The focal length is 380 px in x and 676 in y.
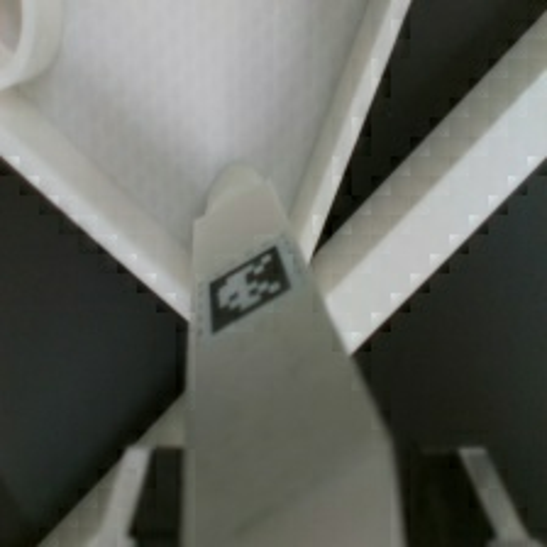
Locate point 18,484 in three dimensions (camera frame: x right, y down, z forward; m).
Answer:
(-0.137, 0.064, 0.204)

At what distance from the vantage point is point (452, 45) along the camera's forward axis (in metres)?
0.179

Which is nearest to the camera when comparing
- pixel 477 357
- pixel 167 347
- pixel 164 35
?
pixel 164 35

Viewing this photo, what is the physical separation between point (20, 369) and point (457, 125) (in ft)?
0.718

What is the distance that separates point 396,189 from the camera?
0.178m

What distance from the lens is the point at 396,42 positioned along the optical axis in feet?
0.579

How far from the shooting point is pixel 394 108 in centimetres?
18.3

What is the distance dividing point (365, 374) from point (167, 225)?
0.371ft

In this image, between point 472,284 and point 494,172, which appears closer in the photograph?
point 494,172

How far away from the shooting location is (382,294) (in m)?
0.171

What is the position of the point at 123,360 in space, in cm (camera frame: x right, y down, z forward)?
(-7.8, 2.6, 19.5)

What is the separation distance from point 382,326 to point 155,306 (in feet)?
0.387

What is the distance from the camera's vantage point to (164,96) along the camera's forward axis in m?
0.167

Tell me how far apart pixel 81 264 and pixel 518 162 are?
19.8 centimetres

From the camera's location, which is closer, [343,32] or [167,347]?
[343,32]

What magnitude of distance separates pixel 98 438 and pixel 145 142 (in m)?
0.095

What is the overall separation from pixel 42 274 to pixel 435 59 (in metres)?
0.192

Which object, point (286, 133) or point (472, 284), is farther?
point (472, 284)

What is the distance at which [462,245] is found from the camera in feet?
0.664

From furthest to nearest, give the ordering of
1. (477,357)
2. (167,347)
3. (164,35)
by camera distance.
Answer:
1. (477,357)
2. (167,347)
3. (164,35)

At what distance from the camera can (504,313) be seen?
0.703 ft

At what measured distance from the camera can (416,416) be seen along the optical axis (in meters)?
0.221

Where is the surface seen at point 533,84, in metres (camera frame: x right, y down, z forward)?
(0.107, -0.044, 0.161)
